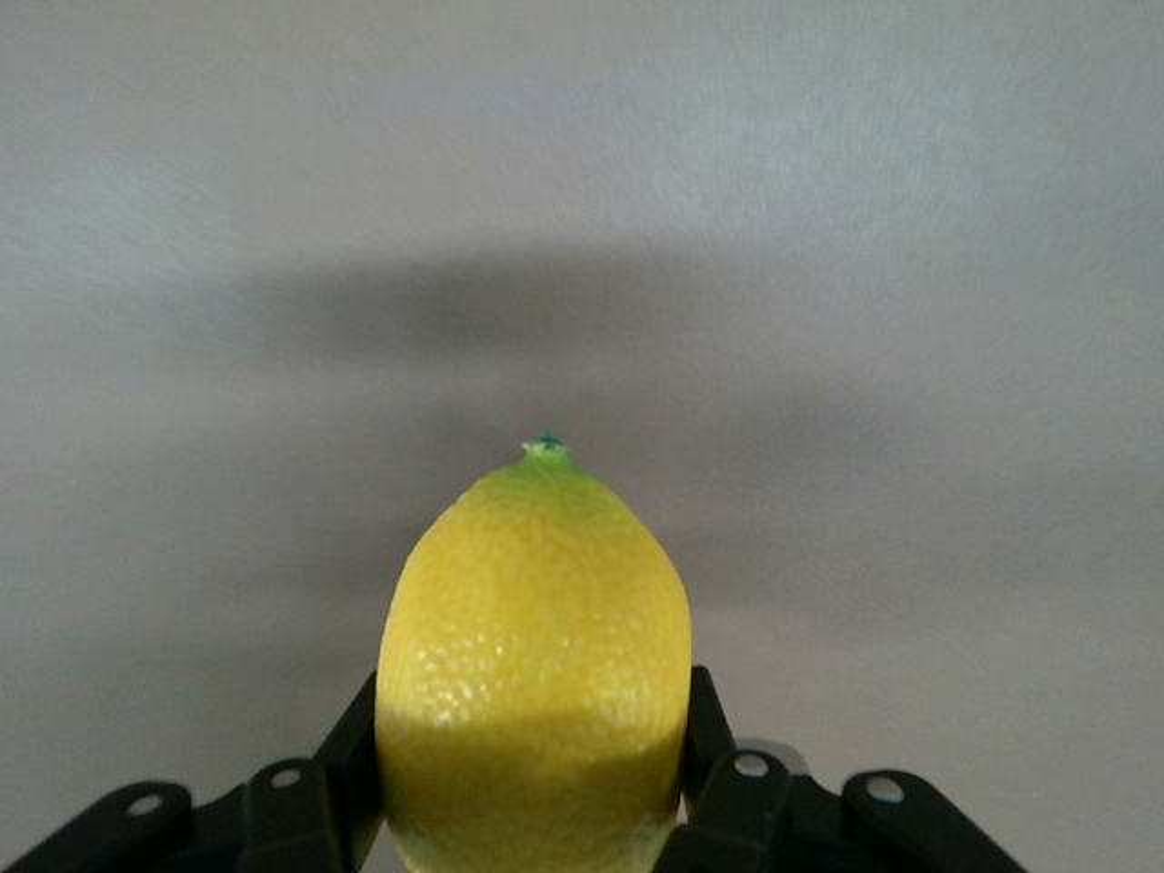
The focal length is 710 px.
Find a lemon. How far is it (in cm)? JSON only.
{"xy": [535, 673], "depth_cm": 11.4}
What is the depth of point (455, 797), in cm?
11.4
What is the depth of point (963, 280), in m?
0.201
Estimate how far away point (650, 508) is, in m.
0.229
